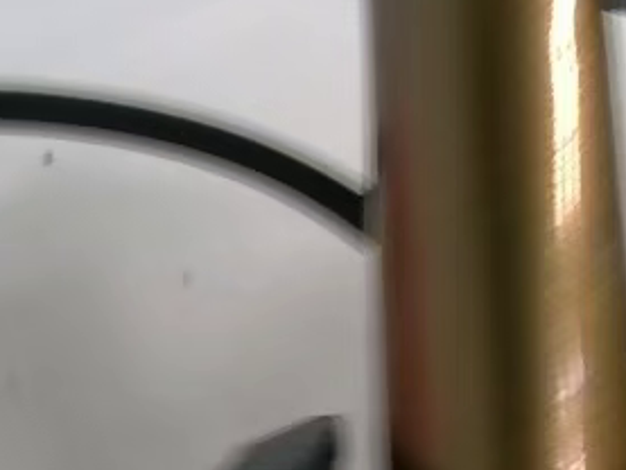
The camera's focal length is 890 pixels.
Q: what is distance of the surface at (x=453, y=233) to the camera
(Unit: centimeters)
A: 8.0
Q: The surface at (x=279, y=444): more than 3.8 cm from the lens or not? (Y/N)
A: Y
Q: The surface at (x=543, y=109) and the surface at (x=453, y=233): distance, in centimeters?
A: 1.4
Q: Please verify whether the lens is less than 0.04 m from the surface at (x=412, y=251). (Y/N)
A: N
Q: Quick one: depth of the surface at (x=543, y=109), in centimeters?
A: 8.1
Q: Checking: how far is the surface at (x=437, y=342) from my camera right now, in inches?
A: 3.1
